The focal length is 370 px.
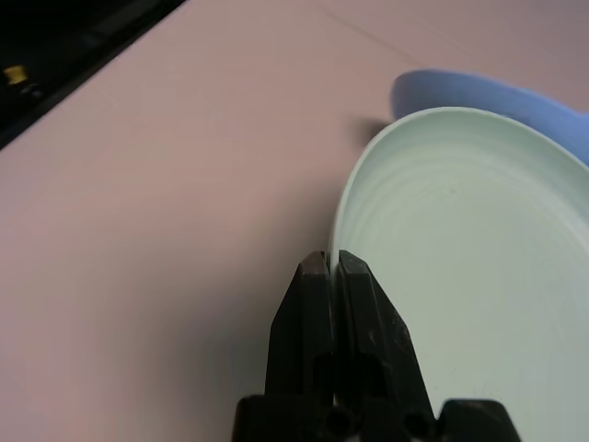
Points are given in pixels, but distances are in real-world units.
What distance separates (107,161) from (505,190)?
0.25 meters

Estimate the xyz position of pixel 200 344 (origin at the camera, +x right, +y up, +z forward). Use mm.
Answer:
(-59, -72, 214)

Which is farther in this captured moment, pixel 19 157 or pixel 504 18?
pixel 504 18

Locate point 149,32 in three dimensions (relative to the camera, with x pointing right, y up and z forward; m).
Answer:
(-0.138, 0.177, 0.328)

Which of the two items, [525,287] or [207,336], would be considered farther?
[207,336]

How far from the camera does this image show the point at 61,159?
24.5 centimetres

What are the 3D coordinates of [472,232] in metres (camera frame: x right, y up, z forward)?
(0.082, -0.004, 0.168)

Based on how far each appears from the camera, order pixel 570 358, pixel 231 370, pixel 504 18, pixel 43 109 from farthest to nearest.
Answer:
pixel 504 18
pixel 43 109
pixel 231 370
pixel 570 358

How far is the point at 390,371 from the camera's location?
7.0 cm

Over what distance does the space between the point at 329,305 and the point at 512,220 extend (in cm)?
13.2

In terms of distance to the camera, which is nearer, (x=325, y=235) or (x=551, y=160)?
(x=551, y=160)

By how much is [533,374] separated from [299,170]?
207mm

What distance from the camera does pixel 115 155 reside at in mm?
258

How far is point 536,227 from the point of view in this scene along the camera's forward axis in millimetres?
177

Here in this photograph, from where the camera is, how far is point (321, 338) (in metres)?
0.08

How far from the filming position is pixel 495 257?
0.17 m

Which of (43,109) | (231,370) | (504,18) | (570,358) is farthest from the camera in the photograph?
(504,18)

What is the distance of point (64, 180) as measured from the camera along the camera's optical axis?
0.24 metres

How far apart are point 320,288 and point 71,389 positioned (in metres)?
0.17

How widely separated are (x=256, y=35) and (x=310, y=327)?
363mm

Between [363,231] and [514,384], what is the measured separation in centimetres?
8.9

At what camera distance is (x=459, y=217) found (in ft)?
0.55

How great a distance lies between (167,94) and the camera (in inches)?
11.74
